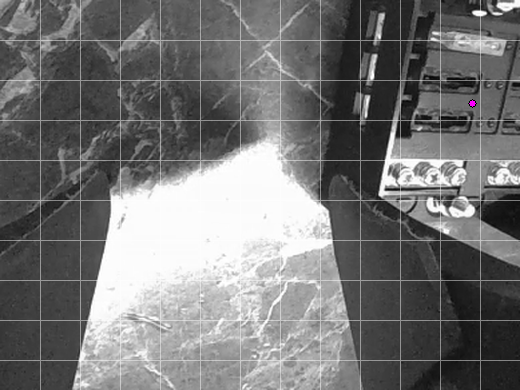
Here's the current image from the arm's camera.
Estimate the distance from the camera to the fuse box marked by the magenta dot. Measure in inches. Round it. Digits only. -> 6
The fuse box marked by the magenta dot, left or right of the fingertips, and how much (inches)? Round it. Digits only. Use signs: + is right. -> +3
